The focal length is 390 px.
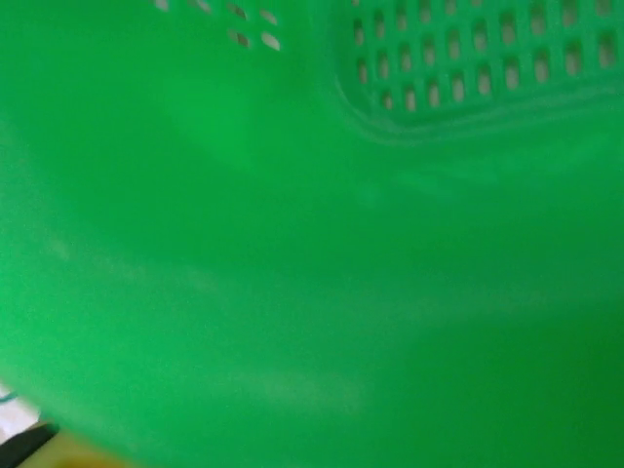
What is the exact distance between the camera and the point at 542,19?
0.094 m

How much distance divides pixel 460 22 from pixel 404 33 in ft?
0.050

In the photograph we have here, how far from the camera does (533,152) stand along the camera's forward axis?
0.315 feet

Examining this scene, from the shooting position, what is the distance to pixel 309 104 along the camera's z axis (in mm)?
117

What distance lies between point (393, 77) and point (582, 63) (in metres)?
0.046

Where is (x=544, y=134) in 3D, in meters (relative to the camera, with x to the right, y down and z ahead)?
(0.058, -0.026, 0.095)

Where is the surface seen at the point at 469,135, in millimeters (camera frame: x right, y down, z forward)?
(42, -28, 103)

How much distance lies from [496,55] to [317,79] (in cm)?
5.1

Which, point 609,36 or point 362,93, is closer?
point 609,36

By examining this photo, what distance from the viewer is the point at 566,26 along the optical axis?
0.302 ft

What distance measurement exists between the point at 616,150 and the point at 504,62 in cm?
3.4

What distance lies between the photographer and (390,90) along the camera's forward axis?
0.367 feet

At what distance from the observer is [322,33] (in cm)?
11.9

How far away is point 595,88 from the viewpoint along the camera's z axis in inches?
3.54

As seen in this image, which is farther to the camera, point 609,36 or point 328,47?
point 328,47

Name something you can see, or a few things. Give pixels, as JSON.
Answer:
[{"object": "basket wall", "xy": [312, 244]}]

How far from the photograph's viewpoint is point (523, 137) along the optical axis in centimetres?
9.7
